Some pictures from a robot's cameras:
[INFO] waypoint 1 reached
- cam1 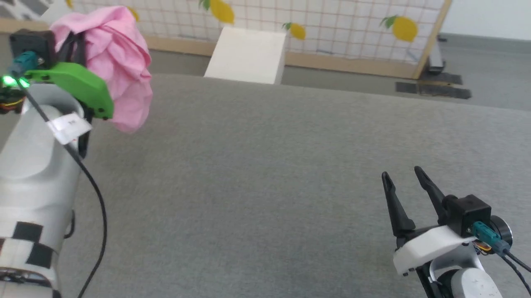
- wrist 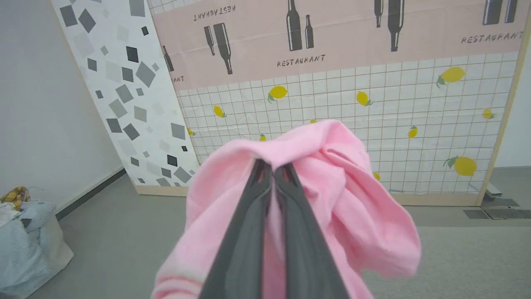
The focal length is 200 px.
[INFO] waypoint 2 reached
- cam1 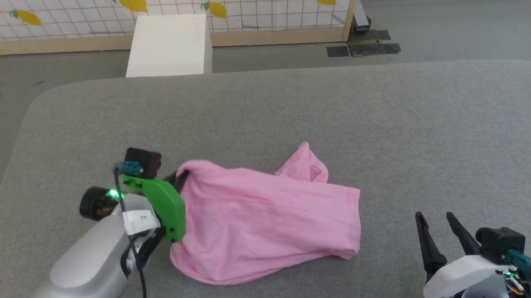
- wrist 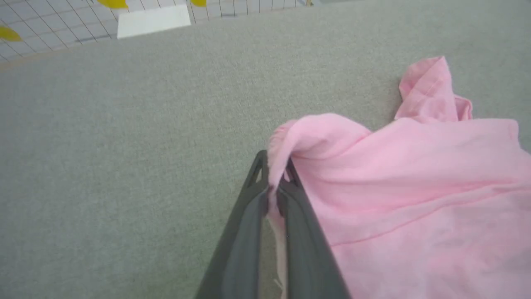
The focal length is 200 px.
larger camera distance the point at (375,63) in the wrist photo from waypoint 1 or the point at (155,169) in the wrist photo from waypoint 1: the point at (155,169) in the wrist photo from waypoint 1
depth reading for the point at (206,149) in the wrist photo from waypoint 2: 177 millimetres
